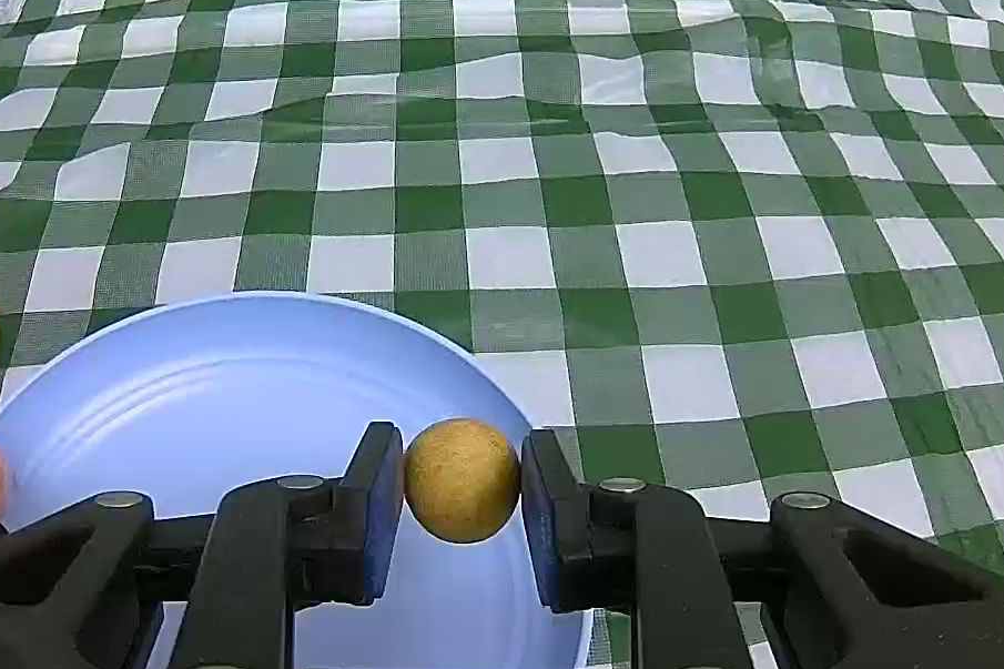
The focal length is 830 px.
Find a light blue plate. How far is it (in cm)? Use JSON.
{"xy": [190, 402], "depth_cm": 27.3}
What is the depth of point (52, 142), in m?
0.376
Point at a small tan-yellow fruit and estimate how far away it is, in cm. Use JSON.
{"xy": [460, 472], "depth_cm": 13.0}
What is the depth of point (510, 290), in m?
0.316
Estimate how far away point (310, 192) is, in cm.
35.2
